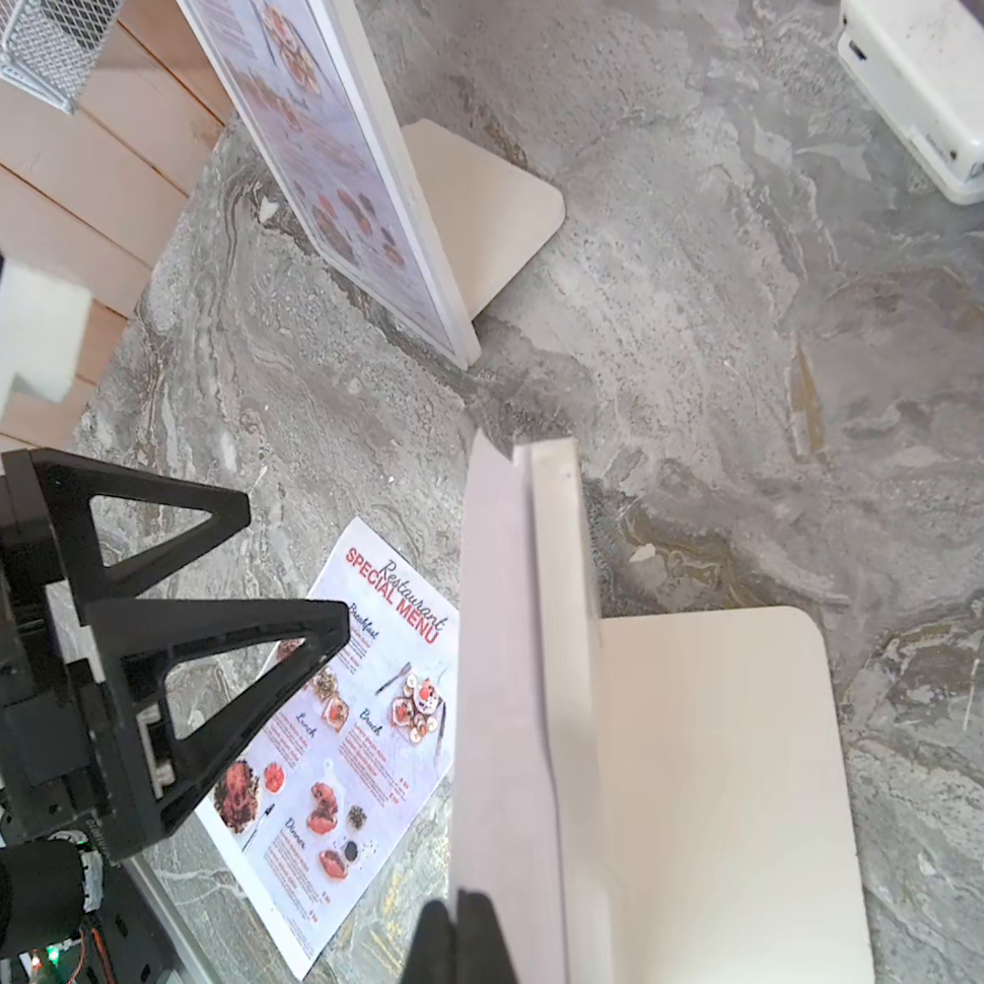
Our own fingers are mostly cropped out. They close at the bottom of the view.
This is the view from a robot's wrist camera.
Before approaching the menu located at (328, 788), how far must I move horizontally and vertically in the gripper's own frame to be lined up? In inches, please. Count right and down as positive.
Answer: (-3.2, 8.1)
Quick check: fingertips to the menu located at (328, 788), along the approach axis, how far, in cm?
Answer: 23.4
